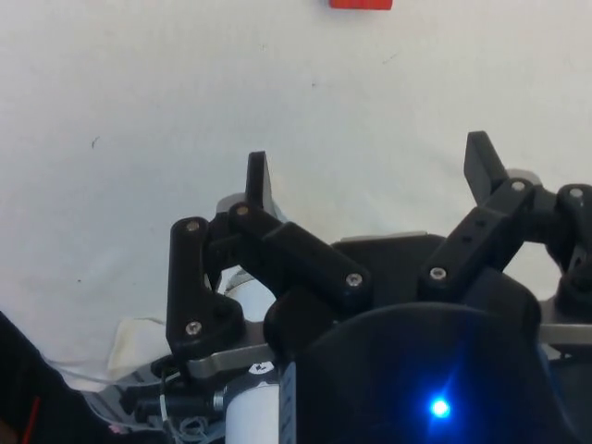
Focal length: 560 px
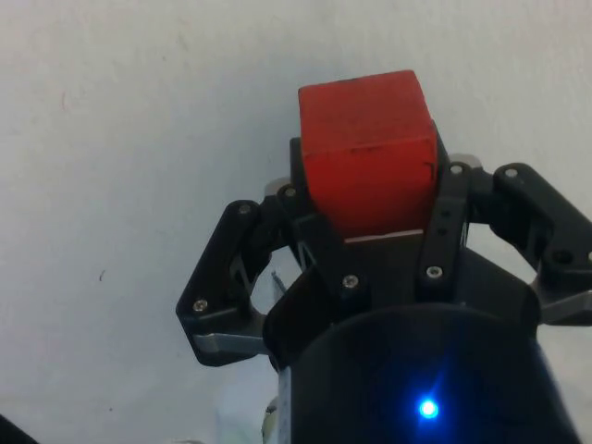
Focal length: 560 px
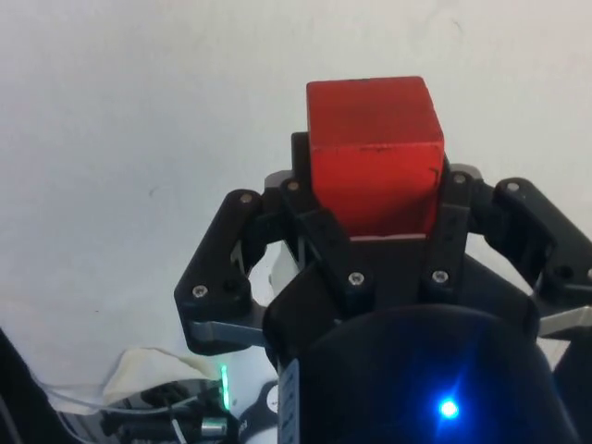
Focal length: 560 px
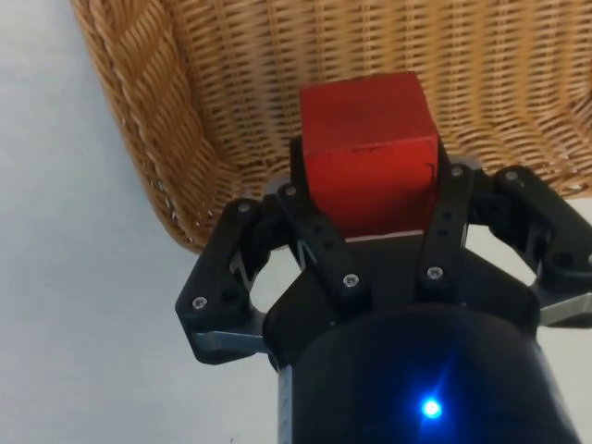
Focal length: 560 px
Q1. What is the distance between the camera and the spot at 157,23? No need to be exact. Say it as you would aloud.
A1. twenty-nine centimetres

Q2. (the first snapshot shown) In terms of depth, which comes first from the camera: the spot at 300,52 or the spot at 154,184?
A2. the spot at 300,52

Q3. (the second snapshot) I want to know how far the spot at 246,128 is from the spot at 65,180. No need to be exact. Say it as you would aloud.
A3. fifteen centimetres

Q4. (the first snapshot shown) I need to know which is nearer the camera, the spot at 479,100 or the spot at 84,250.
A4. the spot at 479,100

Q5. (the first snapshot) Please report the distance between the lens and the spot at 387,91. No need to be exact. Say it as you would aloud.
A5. fifty-five centimetres

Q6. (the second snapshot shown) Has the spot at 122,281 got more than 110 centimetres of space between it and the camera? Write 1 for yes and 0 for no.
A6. 0

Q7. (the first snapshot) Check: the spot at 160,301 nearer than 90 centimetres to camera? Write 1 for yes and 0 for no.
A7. 1

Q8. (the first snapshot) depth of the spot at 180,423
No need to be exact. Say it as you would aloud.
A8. ninety-three centimetres

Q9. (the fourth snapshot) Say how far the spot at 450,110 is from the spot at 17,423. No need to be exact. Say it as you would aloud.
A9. forty-nine centimetres

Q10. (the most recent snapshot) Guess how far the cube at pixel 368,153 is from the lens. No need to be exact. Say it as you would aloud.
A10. seventeen centimetres

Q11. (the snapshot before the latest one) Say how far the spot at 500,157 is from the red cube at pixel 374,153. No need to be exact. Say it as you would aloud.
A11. fifty centimetres

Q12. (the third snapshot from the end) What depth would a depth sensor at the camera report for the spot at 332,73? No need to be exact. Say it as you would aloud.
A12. thirty-nine centimetres

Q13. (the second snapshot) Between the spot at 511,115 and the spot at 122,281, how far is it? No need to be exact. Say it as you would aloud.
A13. thirty-six centimetres

